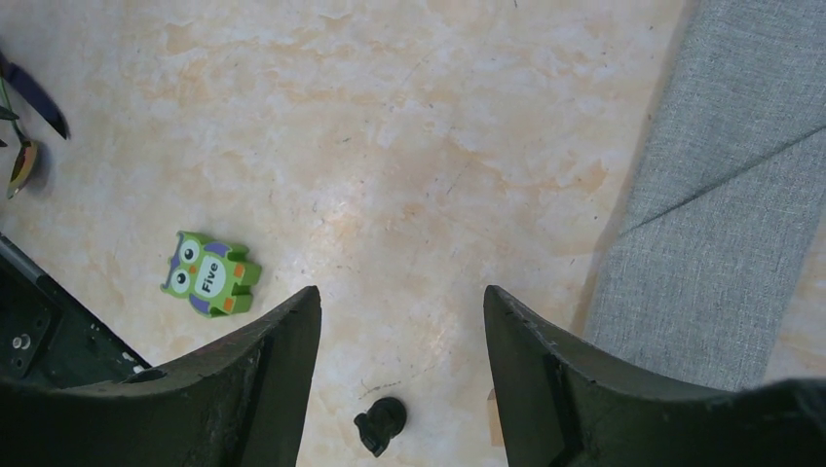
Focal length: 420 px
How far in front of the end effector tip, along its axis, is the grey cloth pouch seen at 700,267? 4.2 centimeters
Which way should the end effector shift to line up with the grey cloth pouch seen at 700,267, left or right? right
